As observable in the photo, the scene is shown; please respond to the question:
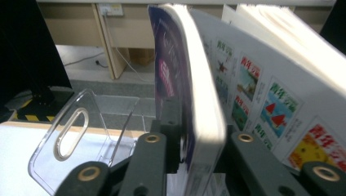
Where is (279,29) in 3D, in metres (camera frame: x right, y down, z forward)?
(0.074, -0.047, 0.122)

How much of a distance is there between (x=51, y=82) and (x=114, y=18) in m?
0.688

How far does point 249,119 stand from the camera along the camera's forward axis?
0.135 metres

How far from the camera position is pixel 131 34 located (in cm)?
144.2

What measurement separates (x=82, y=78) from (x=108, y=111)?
65.12 inches

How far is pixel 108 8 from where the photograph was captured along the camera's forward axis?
1.313 metres

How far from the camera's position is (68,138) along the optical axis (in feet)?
1.241

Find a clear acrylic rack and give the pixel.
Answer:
(73,138)

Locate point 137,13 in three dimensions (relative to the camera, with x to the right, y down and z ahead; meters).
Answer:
(-0.265, -0.635, 1.324)

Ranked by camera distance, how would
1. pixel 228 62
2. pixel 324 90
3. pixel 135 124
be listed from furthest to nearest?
pixel 135 124 → pixel 228 62 → pixel 324 90

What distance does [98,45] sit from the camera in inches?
60.43

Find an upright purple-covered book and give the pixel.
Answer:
(179, 82)

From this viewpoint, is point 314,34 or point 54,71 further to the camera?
point 54,71

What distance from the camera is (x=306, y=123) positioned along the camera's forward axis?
85 mm

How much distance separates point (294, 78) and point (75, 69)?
2119mm

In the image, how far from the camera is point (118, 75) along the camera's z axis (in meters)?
1.760

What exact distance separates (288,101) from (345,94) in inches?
1.14

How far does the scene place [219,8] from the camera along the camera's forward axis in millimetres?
1234

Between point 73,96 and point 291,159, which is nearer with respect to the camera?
point 291,159
